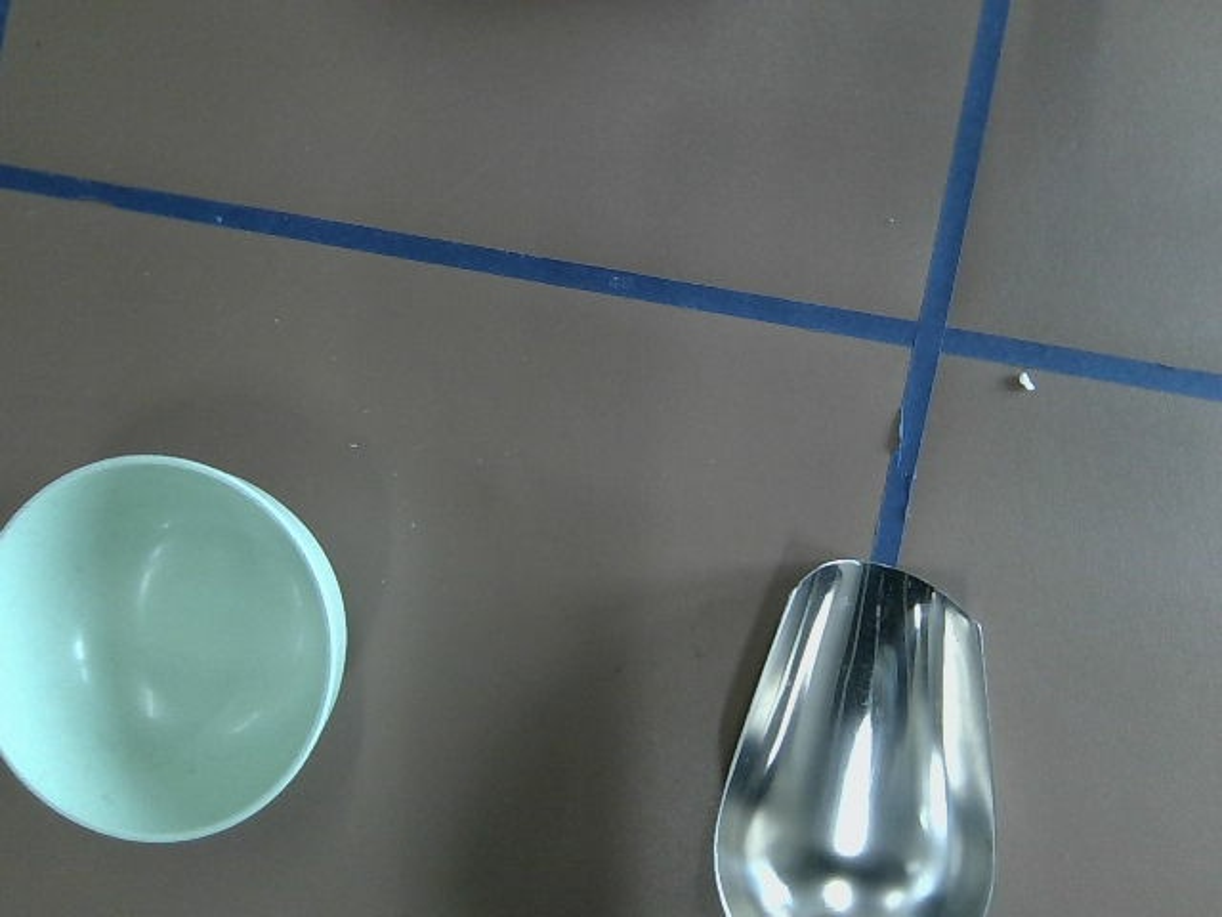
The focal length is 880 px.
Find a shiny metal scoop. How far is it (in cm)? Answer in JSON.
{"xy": [862, 763], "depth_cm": 31.8}
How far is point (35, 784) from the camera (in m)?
0.32
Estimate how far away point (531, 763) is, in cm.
35.5
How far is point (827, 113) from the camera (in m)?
0.34
